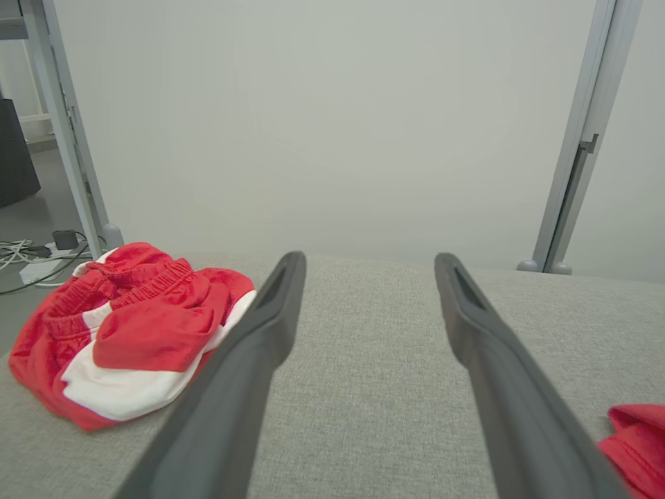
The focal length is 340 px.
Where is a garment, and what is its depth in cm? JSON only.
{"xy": [123, 331], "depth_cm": 22.0}
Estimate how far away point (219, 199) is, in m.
0.742
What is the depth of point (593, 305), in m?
0.355
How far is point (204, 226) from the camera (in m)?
0.776
